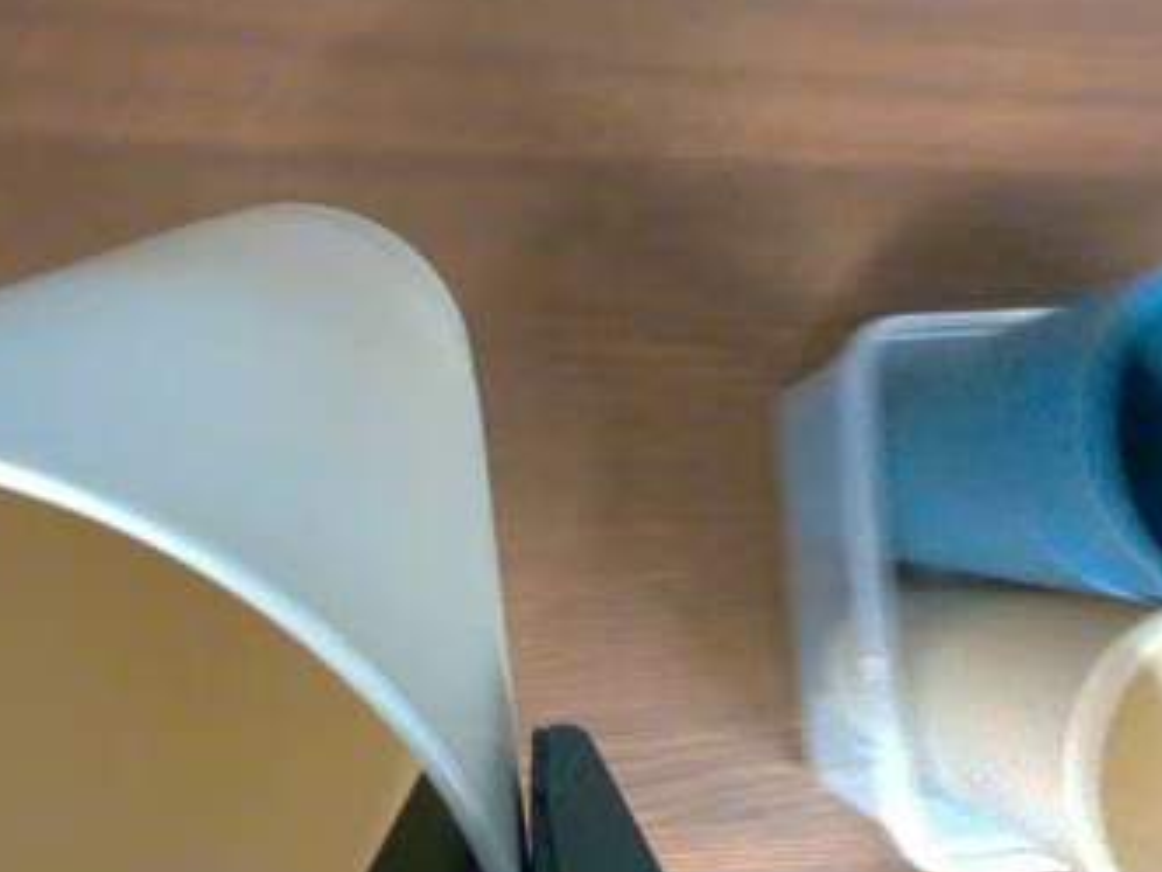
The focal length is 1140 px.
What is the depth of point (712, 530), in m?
0.464
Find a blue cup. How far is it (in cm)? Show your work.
Location: (1062, 467)
Endpoints: (1130, 285), (1130, 597)
Span in pixels = 597 - 285 = 312 px
True span ≈ 8.0 cm
Depth = focal length * true span / span in pixels = 1140 * 8.0 / 312 = 29.2 cm
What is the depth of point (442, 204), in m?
0.463
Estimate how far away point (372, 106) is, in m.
0.463
